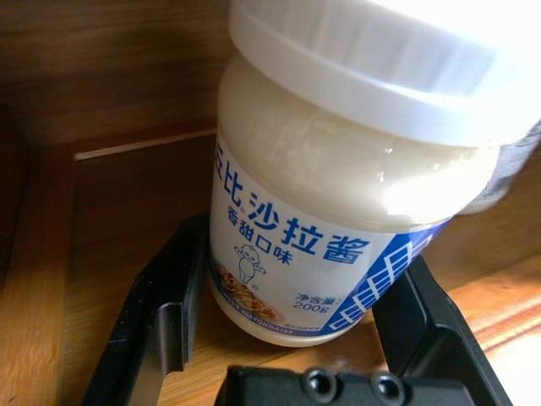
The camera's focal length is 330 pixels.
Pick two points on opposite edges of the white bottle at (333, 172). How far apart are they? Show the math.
Physical span ≈ 5.3 cm
Edges: (216, 165), (486, 183)
Span in pixels = √((486 − 216)² + (183 − 165)²) = 271 px
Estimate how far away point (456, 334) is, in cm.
7.2
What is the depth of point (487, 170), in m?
0.061
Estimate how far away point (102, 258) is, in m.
0.127
